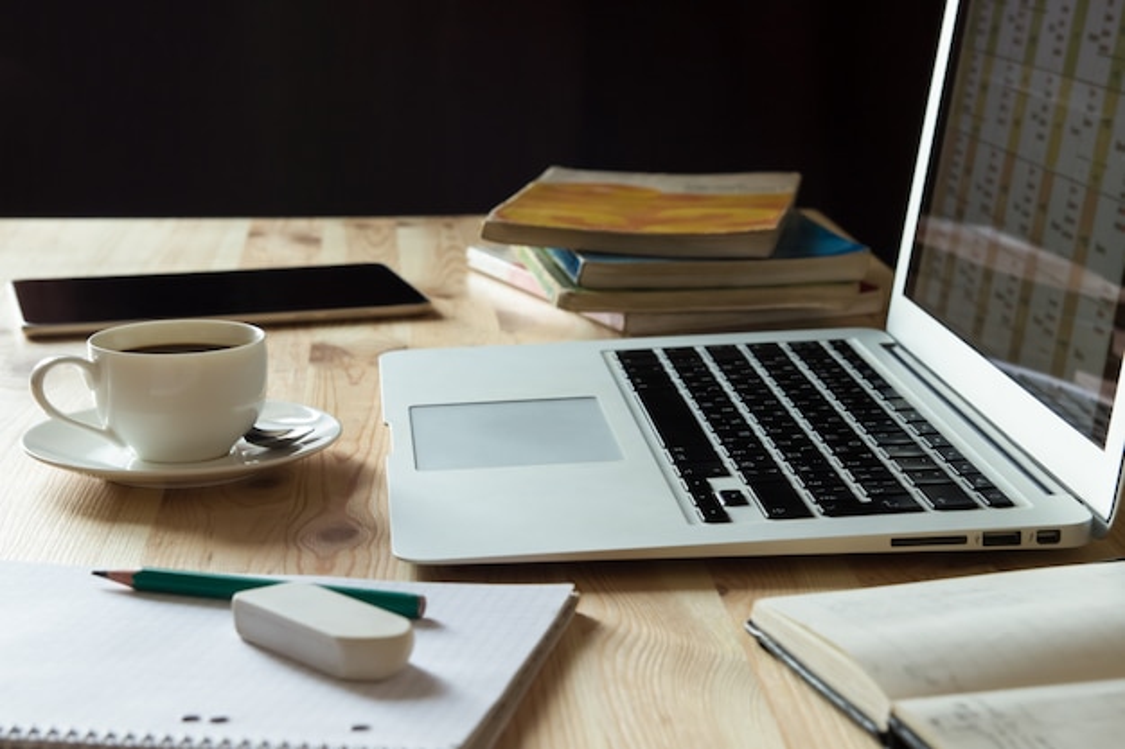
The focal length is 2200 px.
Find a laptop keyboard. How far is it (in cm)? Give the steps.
Pixel: (797, 431)
Endpoints: (617, 360), (1012, 503)
Apparent span = √((1012 − 617)² + (503 − 360)²) = 420 px
Real span ≈ 16.3 cm
Distance = focal length × real span / apparent span = 2200 × 16.3 / 420 = 85.4 cm
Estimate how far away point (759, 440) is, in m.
0.844
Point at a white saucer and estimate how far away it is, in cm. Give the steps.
Pixel: (166, 476)
Endpoints: (26, 451), (335, 440)
Apparent span = √((335 − 26)² + (451 − 440)²) = 309 px
Real span ≈ 11.8 cm
Distance = focal length × real span / apparent span = 2200 × 11.8 / 309 = 84.0 cm
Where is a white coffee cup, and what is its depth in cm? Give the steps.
Pixel: (169, 387)
Endpoints: (31, 390), (265, 383)
Apparent span = √((265 − 31)² + (390 − 383)²) = 234 px
Real span ≈ 8.8 cm
Distance = focal length × real span / apparent span = 2200 × 8.8 / 234 = 82.7 cm
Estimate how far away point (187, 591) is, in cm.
70.6
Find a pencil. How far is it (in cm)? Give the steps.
Pixel: (248, 582)
Endpoints: (94, 572), (425, 604)
Apparent span = √((425 − 94)² + (604 − 572)²) = 333 px
Real span ≈ 10.7 cm
Distance = focal length × real span / apparent span = 2200 × 10.7 / 333 = 70.7 cm
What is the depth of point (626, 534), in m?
0.760
